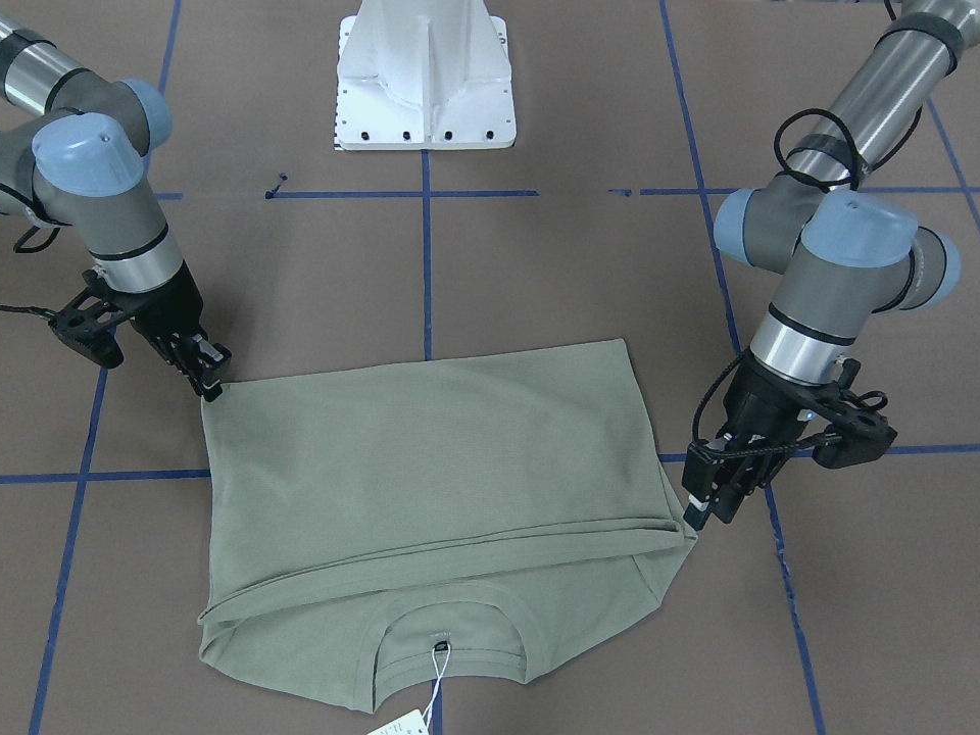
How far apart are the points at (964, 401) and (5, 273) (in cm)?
124.5
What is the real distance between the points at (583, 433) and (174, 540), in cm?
47.8
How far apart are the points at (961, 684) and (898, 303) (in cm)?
44.8
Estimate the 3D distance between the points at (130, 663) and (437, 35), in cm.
83.4
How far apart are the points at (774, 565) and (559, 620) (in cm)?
25.8
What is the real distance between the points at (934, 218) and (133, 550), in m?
1.15
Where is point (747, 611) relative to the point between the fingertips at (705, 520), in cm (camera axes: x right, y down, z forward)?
6.8, 11.6, 6.8
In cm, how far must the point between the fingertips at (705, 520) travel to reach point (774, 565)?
16.0
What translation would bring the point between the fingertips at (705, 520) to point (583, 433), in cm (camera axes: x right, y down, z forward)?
-10.6, -7.8, 11.5
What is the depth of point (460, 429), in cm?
84.0
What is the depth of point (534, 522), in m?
0.80
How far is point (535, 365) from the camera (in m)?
0.88
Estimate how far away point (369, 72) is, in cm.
104.9
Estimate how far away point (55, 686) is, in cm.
72.2
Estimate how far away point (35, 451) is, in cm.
81.7
